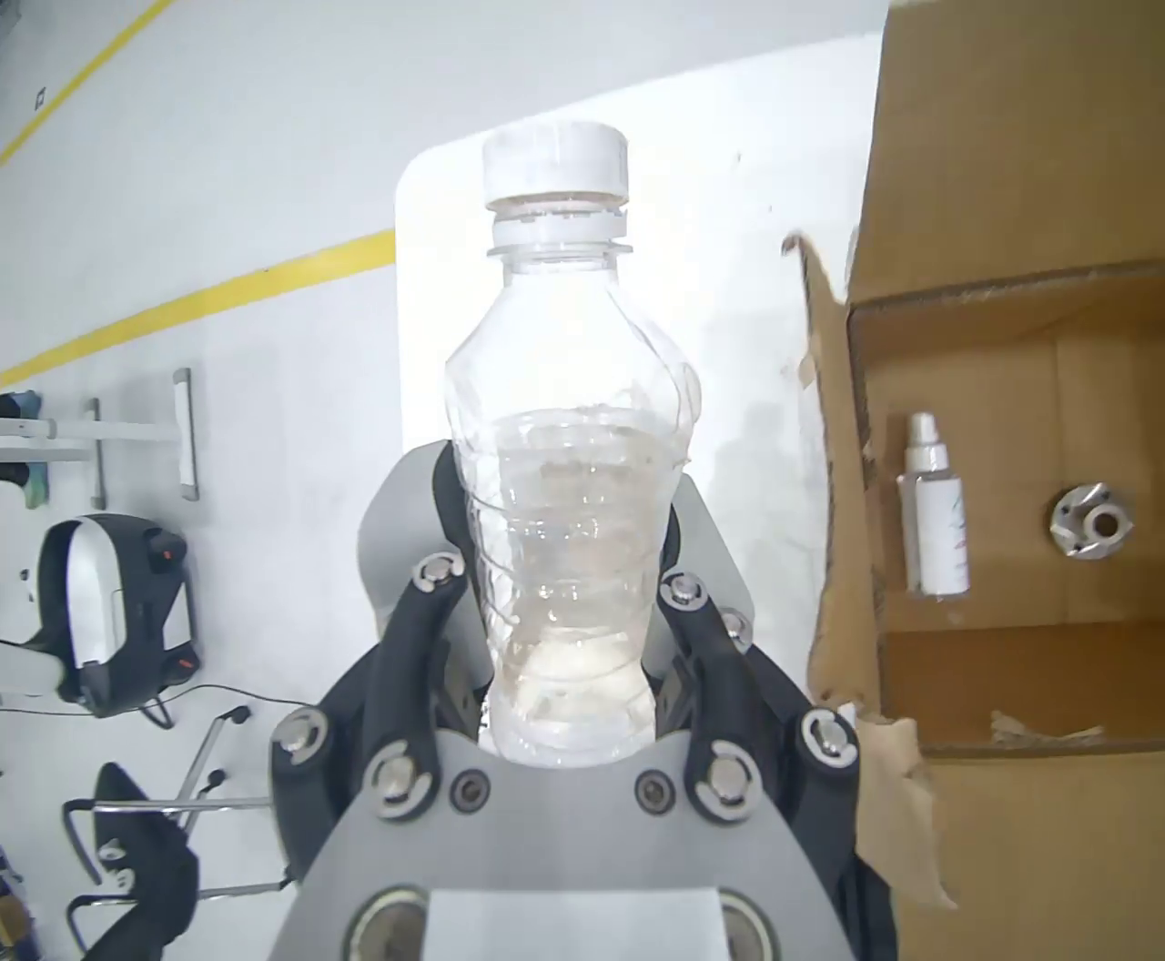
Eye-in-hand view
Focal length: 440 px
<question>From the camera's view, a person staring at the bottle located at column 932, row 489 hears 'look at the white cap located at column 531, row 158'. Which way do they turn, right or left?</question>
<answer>left</answer>
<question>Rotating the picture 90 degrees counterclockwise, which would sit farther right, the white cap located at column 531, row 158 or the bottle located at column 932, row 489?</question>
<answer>the bottle</answer>
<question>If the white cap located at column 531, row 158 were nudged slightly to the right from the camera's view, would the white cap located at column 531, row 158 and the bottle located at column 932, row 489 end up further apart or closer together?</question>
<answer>closer together</answer>
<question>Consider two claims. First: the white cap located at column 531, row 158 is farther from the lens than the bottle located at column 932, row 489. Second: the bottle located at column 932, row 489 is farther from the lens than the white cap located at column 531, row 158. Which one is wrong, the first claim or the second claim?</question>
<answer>the first claim</answer>
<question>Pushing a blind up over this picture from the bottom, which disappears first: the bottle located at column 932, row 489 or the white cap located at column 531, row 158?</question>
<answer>the bottle</answer>
